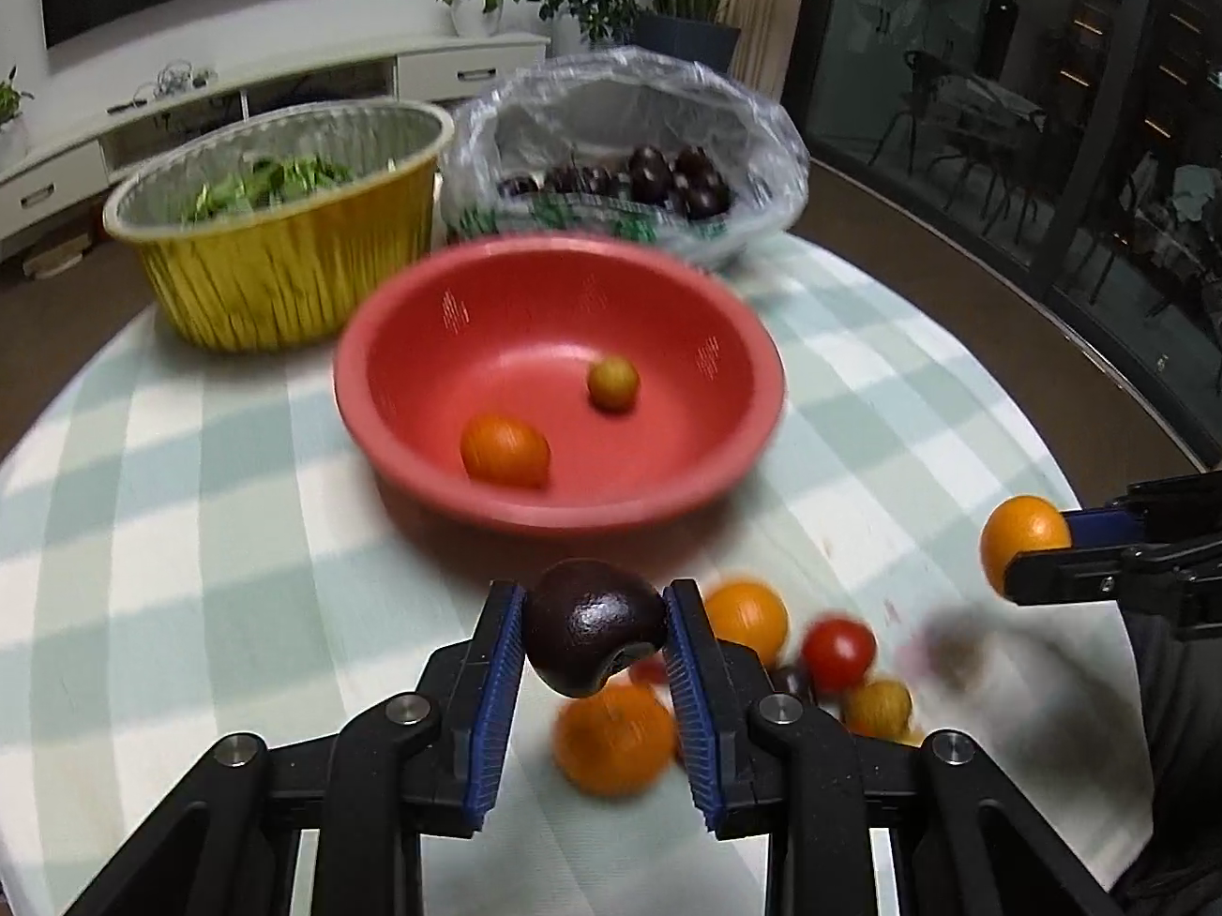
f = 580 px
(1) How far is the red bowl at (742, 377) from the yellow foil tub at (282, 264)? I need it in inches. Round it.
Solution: 10 inches
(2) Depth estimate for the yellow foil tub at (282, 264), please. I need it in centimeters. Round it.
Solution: 27 centimeters
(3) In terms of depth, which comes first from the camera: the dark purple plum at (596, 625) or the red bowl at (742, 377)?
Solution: The dark purple plum
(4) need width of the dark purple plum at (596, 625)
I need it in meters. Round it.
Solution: 0.03 meters
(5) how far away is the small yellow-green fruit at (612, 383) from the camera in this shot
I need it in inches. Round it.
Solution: 11 inches
